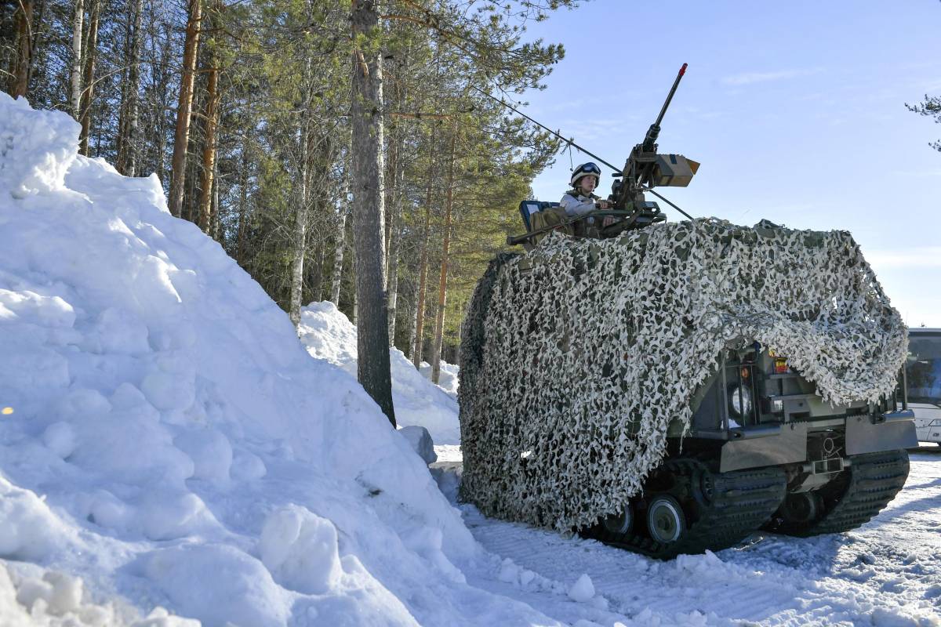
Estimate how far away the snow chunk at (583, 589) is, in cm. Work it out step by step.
Edge pixels: (582, 574), (582, 602)
Actual size ≈ 18.5 cm
Apparent size = 602 - 574 = 28 px
Focal length ≈ 710 px
Distance from the camera = focal length · actual size / apparent size = 710 · 18.5 / 28 = 469.1 cm
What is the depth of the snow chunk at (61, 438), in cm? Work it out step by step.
Edge pixels: (47, 426), (74, 450)
Actual size ≈ 16.5 cm
Apparent size = √((74 - 47)² + (450 - 426)²) = 36 px
Distance from the camera = focal length · actual size / apparent size = 710 · 16.5 / 36 = 325.4 cm
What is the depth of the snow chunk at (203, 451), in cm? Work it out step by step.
Edge pixels: (175, 444), (230, 444)
Actual size ≈ 29.4 cm
Apparent size = 230 - 175 = 55 px
Distance from the camera = focal length · actual size / apparent size = 710 · 29.4 / 55 = 379.5 cm
